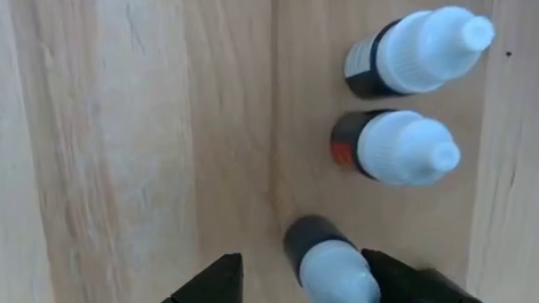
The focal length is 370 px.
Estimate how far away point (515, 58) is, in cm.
11.8
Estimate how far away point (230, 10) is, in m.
0.106
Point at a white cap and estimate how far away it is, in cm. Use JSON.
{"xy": [407, 152], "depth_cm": 7.7}
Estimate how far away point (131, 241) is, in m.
0.116
